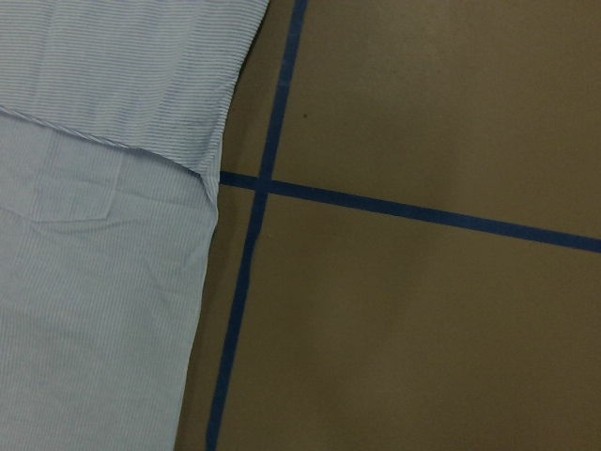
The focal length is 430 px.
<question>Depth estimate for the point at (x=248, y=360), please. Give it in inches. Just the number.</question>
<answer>12.8</answer>
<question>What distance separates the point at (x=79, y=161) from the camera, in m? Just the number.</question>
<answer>0.325</answer>
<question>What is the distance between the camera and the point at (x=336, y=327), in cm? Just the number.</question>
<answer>32.3</answer>
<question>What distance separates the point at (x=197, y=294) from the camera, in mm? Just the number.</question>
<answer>322</answer>
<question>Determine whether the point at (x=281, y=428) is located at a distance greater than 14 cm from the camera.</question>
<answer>Yes.</answer>
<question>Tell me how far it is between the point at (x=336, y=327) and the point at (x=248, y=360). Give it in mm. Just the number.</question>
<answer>70</answer>
